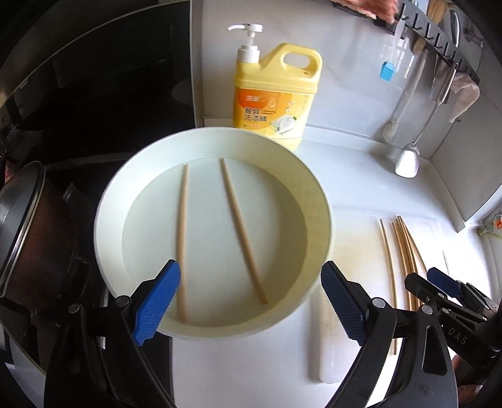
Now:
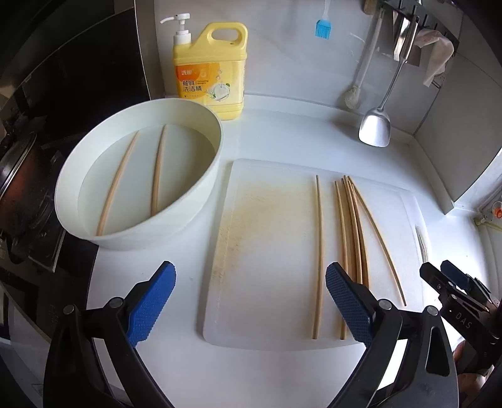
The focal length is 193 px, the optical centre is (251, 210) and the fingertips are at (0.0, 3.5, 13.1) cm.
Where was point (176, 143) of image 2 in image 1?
[247, 186]
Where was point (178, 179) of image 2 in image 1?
[271, 235]
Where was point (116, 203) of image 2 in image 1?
[192, 266]
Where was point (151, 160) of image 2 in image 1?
[224, 206]
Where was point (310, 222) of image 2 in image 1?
[384, 266]
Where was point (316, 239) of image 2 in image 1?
[391, 281]
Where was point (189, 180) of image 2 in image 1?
[284, 237]
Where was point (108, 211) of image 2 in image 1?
[183, 270]
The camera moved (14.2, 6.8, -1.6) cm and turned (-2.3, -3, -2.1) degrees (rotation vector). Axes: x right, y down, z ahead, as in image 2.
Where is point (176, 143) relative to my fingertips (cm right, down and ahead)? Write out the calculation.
In image 1: (247, 186)
Lens distortion: too large to triangulate
Depth by eye ≈ 30.5 cm
Right of the camera ≈ -13.1 cm
Down from the camera ≈ -11.6 cm
Offset = (right, down, depth) - fingertips = (-13.1, -11.6, 30.5) - (0.0, 3.5, 13.1) = (-13.1, -15.1, 17.4) cm
Would the fingertips close on that exact spot? no
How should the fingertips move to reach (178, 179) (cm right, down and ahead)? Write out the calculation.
In image 1: (271, 235)
Lens distortion: small
Corrected for the turn = (271, 235) rotated by (2.3, 3, 2.1) degrees = (280, 228)
Shift in x = 280 - 178 = 102 px
Pixels from centre = 280 - 251 = 29 px
Depth = (focal length · move right - pixels from centre · move ahead) / shift = (193 · 14.2 - 29 · (-1.6)) / 102 = (2740.6 - (-46.4)) / 102 = 2787 / 102 = 27.3 cm
Right of the camera ≈ -11.0 cm
Down from the camera ≈ -4.6 cm
Offset = (right, down, depth) - fingertips = (-11.0, -4.6, 27.3) - (0.0, 3.5, 13.1) = (-11.0, -8.1, 14.2) cm
Would the fingertips close on that exact spot? no
